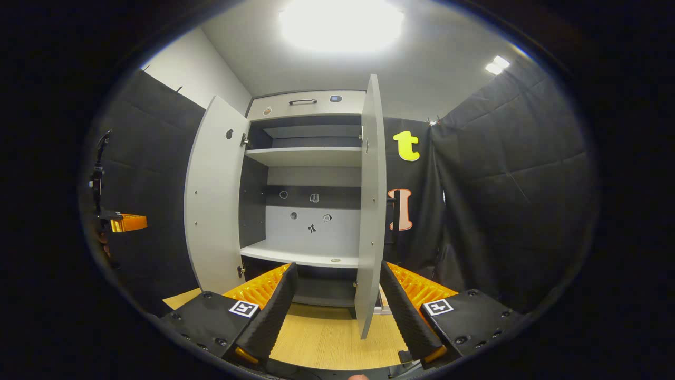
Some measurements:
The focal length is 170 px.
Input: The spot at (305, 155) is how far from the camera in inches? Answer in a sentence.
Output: By my estimate, the spot at (305, 155) is 25.4 inches from the camera.
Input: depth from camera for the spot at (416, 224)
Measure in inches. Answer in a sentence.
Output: From the lens, the spot at (416, 224) is about 43.0 inches away.
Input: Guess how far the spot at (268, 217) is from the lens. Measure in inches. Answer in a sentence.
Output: The depth at the spot at (268, 217) is 32.2 inches.
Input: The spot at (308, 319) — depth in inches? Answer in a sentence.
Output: The range from the camera to the spot at (308, 319) is 19.1 inches.
